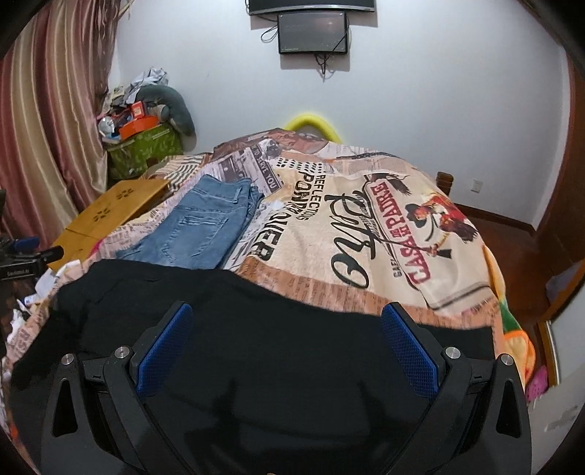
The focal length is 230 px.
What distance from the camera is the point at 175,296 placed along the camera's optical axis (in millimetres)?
253

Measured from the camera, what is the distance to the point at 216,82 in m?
1.233

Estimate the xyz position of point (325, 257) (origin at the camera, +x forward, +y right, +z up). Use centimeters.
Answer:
(32.1, 5.8, -2.2)

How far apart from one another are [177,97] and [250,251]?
5.143 ft

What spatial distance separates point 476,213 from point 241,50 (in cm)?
209.7

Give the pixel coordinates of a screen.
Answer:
[311,33]

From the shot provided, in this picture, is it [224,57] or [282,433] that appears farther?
[224,57]

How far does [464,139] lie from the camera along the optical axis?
103.0cm

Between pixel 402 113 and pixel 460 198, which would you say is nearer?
pixel 402 113

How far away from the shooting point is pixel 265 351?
7.94 inches

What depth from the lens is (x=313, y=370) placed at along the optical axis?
0.604ft

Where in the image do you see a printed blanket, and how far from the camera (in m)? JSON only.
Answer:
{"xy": [365, 227], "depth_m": 0.375}

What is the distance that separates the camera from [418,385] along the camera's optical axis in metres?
0.066

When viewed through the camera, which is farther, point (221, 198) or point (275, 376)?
point (221, 198)

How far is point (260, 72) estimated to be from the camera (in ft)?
3.769

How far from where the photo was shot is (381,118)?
45.75 inches

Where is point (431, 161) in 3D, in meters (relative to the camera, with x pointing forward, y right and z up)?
(1.227, 0.995, 0.548)

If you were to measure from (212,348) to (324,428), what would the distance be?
0.428 ft

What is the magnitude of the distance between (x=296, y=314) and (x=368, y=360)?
0.315ft
